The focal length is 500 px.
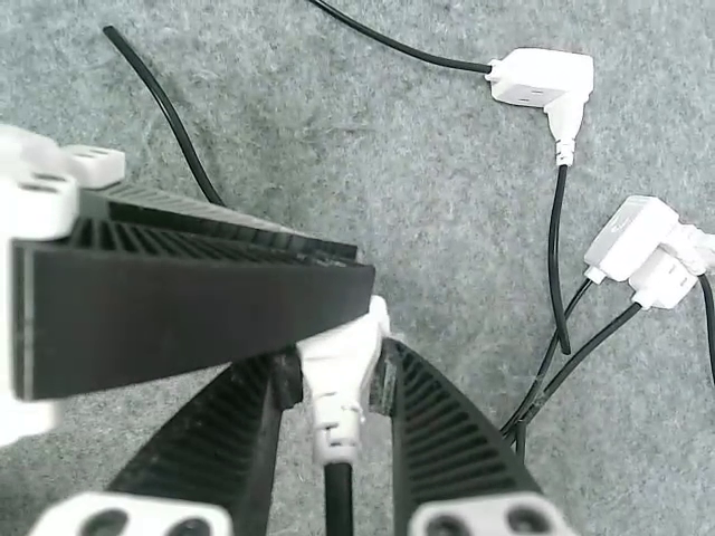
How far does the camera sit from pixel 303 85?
0.876 ft

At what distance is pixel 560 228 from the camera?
30.5cm

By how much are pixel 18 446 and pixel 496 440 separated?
0.25 meters

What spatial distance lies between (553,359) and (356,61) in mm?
208

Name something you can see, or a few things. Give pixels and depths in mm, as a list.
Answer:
- white plug (339, 360): 118 mm

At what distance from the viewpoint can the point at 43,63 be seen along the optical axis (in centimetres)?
23.9

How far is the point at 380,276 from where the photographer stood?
0.28m

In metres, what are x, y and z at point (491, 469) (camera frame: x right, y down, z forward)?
(0.021, 0.034, 0.087)

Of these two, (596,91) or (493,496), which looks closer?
(493,496)

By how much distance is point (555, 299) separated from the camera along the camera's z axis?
0.990ft

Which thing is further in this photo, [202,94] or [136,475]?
[202,94]

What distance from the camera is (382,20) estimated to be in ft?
0.90

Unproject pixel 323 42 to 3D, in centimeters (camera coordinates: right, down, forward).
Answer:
(-2.3, -12.0, 26.8)

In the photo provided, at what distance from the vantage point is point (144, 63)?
250 millimetres

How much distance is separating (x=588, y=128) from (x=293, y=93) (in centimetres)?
17.7

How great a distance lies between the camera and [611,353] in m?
0.32

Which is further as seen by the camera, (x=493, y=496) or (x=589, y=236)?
(x=589, y=236)

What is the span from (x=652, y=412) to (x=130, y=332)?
34.7cm
